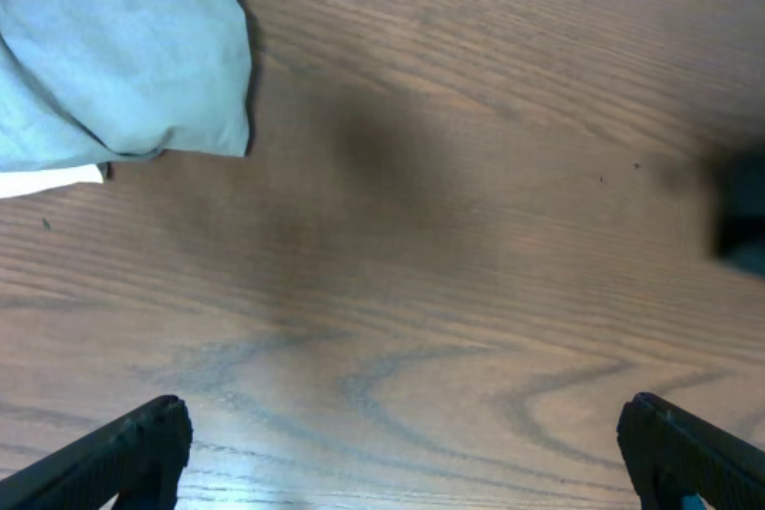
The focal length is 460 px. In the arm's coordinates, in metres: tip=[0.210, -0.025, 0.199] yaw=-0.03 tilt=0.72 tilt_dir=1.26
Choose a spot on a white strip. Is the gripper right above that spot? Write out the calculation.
White strip: at (21, 186)
Where the gripper would land: (327, 379)
Gap right in the picture ≈ -0.186 m
Gap up in the picture ≈ 0.109 m
Picture right, in the arm's axes = (cos(yaw), sin(yaw)) = (cos(-0.03), sin(-0.03)) = (1.000, -0.030)
Picture up, in the arm's axes = (-sin(yaw), cos(yaw)) = (0.030, 1.000)
Move = gap right · picture right + gap up · picture up = -0.186 · (1.000, -0.030) + 0.109 · (0.030, 1.000) = (-0.183, 0.115) m
Target = tip + move = (0.210, -0.025) + (-0.183, 0.115) = (0.027, 0.090) m
Distance to move = √((-0.183)² + 0.115²) = 0.216 m
Lined up (within 0.02 m)? 0.216 ≥ 0.02, so no
